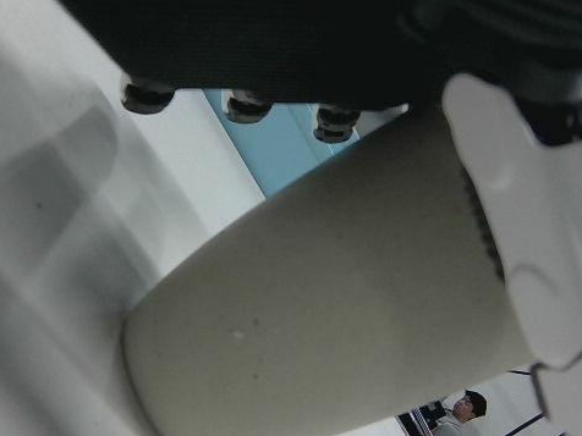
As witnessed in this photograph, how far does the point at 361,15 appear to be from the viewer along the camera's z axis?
0.08 m

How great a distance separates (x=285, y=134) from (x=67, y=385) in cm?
49.6

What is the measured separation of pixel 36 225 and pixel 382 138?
93 mm

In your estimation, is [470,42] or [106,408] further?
[106,408]

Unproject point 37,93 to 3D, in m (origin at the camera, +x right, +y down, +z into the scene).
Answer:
(-0.086, -0.042, 0.192)

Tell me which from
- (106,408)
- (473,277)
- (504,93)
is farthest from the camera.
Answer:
(106,408)

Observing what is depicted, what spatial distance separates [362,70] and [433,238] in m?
0.04

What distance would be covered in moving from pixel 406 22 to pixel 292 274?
0.06 meters

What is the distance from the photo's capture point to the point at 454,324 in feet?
0.37

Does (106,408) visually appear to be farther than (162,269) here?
No

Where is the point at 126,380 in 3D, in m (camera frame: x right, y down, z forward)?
(-0.045, 0.045, 0.152)

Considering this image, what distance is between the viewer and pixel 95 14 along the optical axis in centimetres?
7.8

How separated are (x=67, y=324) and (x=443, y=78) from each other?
10.6 centimetres

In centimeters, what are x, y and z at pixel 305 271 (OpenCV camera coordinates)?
(0.3, 1.1, 11.9)

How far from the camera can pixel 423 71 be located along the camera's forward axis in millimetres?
89

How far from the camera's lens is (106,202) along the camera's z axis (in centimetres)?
20.1

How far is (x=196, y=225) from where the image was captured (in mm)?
297

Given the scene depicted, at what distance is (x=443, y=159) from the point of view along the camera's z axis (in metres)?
0.11

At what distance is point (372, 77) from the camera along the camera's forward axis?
0.09m

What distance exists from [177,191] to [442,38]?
23.3 cm

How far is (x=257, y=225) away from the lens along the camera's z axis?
13.1 cm

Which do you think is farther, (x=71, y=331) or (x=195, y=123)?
(x=195, y=123)

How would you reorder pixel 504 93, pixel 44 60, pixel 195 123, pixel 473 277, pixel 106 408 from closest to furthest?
pixel 504 93, pixel 473 277, pixel 106 408, pixel 44 60, pixel 195 123
